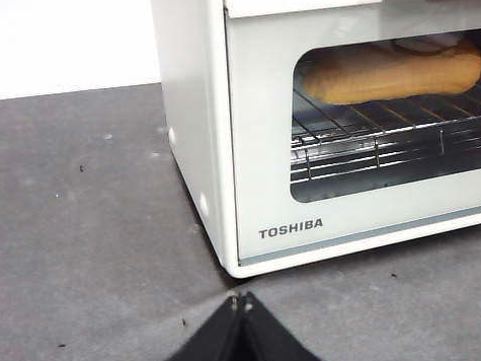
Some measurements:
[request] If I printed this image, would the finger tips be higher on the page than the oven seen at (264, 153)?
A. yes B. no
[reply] B
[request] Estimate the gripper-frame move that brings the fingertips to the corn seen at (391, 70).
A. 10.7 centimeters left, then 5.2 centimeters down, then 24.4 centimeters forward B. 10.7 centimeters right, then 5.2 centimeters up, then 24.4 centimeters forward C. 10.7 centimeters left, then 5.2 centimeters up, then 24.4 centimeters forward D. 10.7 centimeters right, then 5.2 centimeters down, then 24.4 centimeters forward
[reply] B
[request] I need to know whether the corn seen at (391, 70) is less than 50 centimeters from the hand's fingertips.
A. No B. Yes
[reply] B
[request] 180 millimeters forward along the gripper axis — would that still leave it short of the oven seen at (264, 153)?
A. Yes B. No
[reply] B
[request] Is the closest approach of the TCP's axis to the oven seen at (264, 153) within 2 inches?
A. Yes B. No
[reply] A
